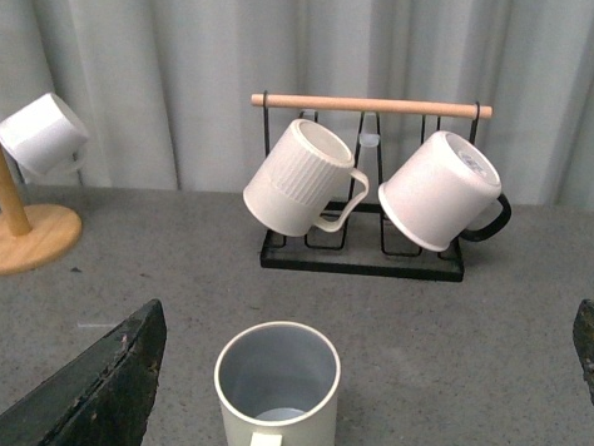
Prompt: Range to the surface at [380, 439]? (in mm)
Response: around 388 mm

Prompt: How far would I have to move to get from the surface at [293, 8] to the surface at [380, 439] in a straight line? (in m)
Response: around 0.471 m

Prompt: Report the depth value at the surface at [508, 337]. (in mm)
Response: around 471 mm

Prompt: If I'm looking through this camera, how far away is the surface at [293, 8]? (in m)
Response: around 0.584 m

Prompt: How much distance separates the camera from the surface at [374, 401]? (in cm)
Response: around 41.6 cm

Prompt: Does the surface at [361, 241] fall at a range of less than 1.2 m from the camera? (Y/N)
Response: Y

